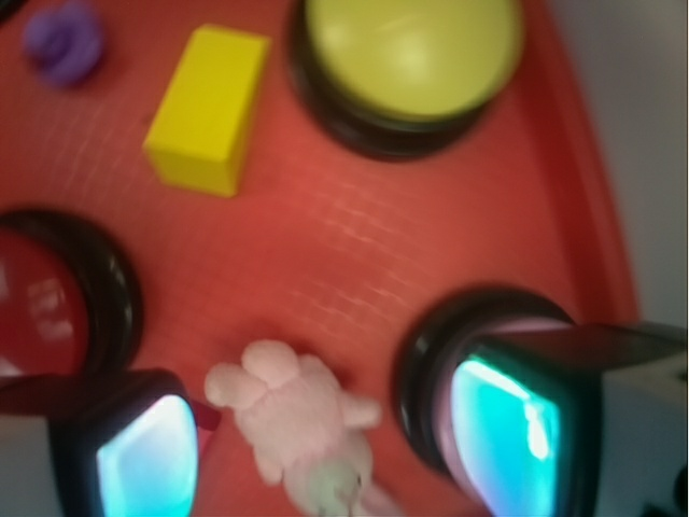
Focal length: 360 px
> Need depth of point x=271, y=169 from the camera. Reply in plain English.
Looks like 6 inches.
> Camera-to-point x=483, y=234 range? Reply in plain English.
Roughly 6 inches.
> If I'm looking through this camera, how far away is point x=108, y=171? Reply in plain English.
About 6 inches.
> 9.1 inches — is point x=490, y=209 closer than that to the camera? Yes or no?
yes
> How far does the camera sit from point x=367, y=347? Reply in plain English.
6 inches or so.
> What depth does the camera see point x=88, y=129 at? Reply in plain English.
I'd say 6 inches.
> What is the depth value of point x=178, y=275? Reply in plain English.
Point x=178, y=275 sits about 6 inches away.
